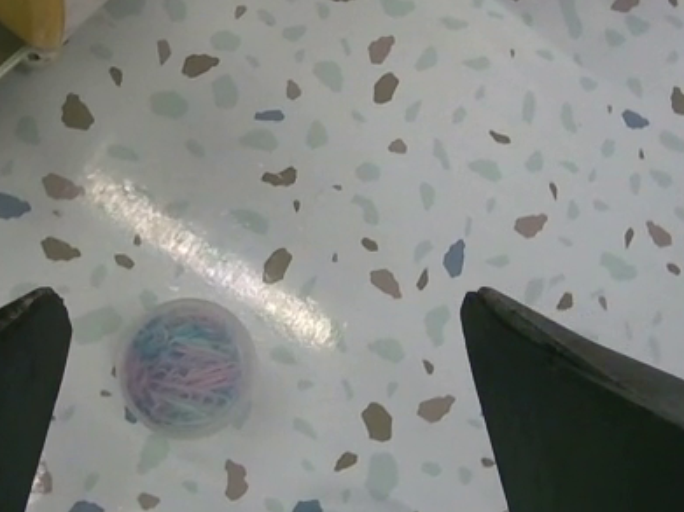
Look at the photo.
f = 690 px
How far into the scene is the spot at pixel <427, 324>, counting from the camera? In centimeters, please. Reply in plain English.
The distance between the lens and the spot at pixel <427, 324> is 38.5 cm.

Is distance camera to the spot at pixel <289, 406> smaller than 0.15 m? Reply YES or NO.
NO

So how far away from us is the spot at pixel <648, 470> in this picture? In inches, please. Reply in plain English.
The spot at pixel <648, 470> sits 3.3 in from the camera.

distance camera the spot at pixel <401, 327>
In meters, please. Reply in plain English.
The distance from the camera to the spot at pixel <401, 327> is 0.380 m.

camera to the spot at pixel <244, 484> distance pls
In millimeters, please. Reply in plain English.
The z-distance from the camera to the spot at pixel <244, 484> is 345 mm.

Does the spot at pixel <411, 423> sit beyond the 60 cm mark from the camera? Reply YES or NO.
NO

